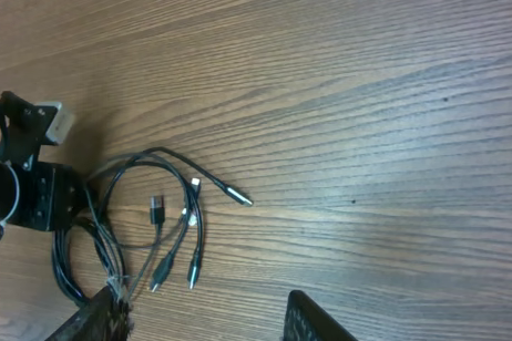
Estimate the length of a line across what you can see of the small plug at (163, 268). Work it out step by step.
Actual size ≈ 5.0 cm
Endpoints: (151, 290), (172, 253)
Size in pixels = √((172 − 151)² + (290 − 253)²) = 43 px
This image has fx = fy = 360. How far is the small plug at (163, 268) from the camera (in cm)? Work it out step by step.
Depth = focal length × actual size / size in pixels = 360 × 5.0 / 43 = 41.9 cm
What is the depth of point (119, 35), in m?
0.448
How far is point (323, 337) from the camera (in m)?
0.068
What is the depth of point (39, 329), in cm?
48.6
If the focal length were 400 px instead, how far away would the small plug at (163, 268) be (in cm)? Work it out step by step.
Depth = focal length × actual size / size in pixels = 400 × 5.0 / 43 = 46.5 cm
